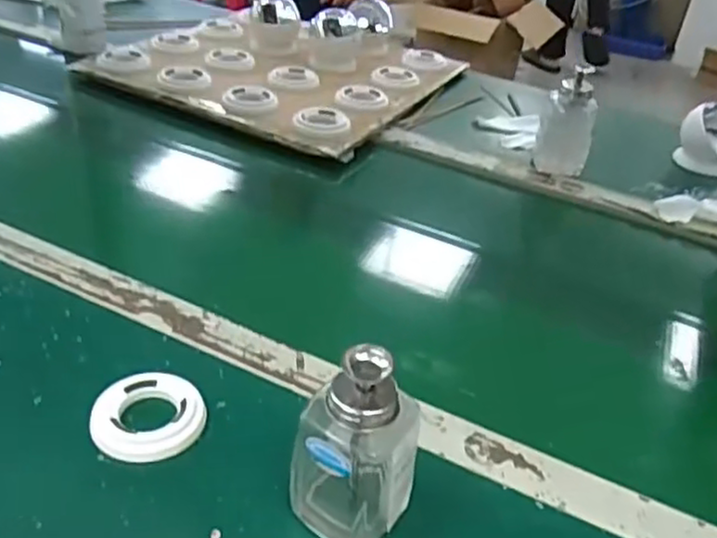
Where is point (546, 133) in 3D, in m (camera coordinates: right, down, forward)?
(0.234, -0.169, 0.880)

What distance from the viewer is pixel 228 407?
1.630ft

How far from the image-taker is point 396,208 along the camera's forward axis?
1.08 metres

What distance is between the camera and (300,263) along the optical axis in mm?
1082

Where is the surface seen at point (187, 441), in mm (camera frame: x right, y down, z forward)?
(-112, 114, 466)

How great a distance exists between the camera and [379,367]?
0.37 metres

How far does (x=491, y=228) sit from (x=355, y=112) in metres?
0.26

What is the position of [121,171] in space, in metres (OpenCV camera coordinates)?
(-0.390, -0.162, 1.166)

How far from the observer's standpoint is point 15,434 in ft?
1.52

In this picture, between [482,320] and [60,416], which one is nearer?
[60,416]

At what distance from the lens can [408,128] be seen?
3.209ft

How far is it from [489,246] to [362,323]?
231 millimetres

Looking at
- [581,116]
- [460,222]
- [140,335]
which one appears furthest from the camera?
[460,222]

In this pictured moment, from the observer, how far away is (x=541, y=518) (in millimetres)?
440

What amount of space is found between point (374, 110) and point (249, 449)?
615 mm

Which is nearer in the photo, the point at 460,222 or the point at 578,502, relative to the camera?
the point at 578,502

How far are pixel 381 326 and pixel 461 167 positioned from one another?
320mm

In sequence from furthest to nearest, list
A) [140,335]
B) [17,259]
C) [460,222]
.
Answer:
[460,222]
[17,259]
[140,335]

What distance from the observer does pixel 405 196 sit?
1.07m

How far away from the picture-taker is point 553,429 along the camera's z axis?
3.491 ft

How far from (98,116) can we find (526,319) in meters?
0.73

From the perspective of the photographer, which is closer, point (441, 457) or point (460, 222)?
point (441, 457)

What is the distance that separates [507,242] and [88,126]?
2.274ft
